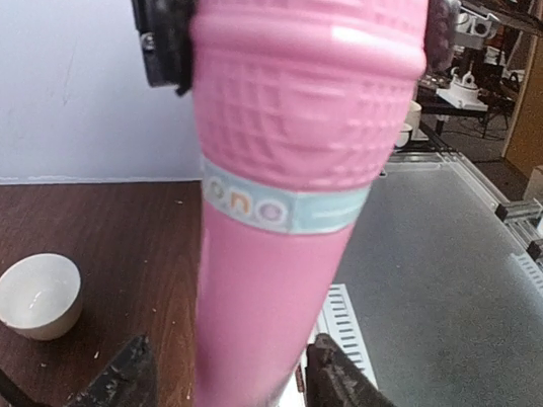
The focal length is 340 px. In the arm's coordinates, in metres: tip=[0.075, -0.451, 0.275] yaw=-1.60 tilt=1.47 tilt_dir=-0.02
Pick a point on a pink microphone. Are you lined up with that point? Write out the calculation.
Pink microphone: pixel (310, 21)
Spot straight below the gripper: (231, 351)
Offset right in the picture ~ 0.013 m
Offset up in the picture ~ -0.009 m (measured in the arm's xy plane; from this camera angle, the point appears above the landing spot)
Picture right, in the arm's axes = (cos(yaw), sin(yaw)) = (cos(-1.60), sin(-1.60)) = (-0.029, -1.000)
Picture up, in the arm's axes = (-sin(yaw), cos(yaw)) = (1.000, -0.029)
Move = offset right * picture right + offset up * picture up = 0.013 * (-0.029, -1.000) + (-0.009) * (1.000, -0.029) = (-0.009, -0.013) m
Target = tip + move = (0.075, -0.451) + (-0.009, -0.013) = (0.066, -0.464) m
Distance to move = sqrt((-0.009)**2 + (-0.013)**2) = 0.016 m
Lined up (within 0.02 m)? 0.016 < 0.02, so yes
